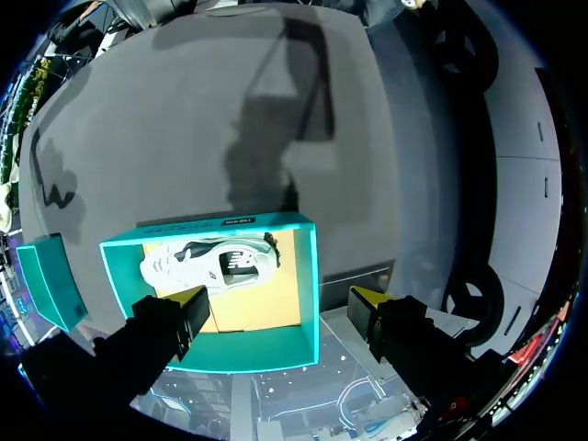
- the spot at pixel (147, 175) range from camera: 33.9 centimetres.
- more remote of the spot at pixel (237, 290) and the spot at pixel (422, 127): The spot at pixel (422, 127).
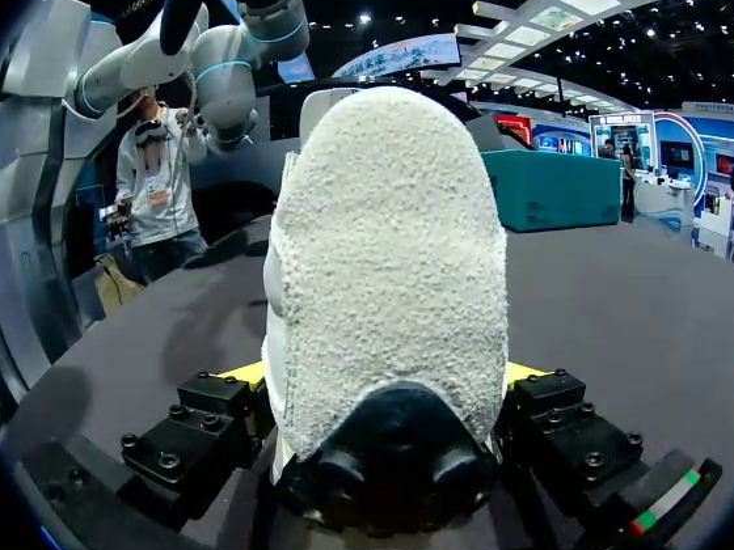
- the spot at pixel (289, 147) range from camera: 237.7 centimetres.
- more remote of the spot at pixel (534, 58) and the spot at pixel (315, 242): The spot at pixel (534, 58).
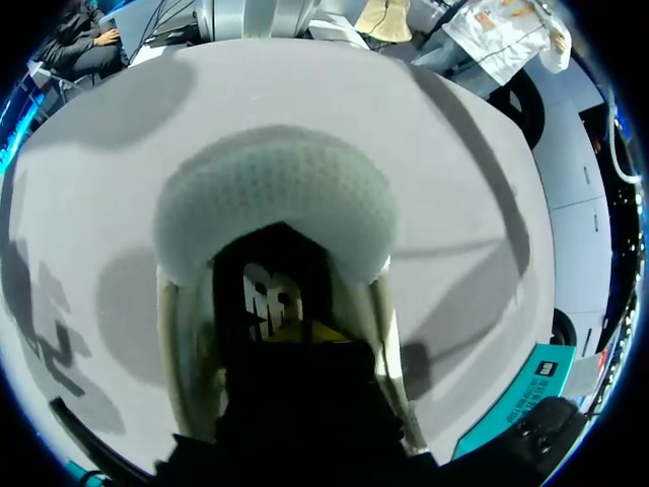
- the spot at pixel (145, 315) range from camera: 10.9 centimetres.
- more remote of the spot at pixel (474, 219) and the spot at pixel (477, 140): The spot at pixel (477, 140).
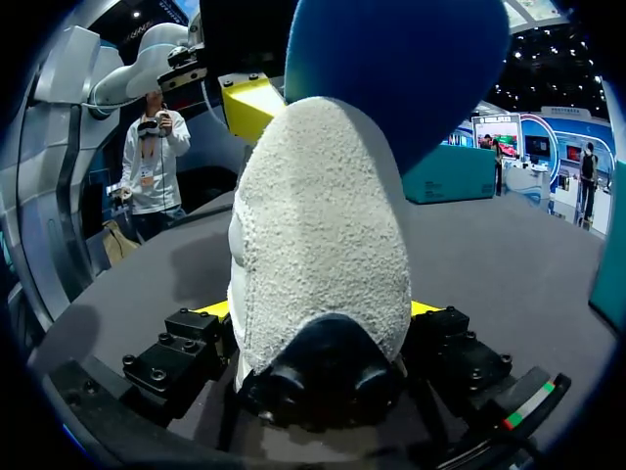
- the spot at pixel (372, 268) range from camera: 5.6 centimetres.
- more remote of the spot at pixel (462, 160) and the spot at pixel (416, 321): The spot at pixel (462, 160).
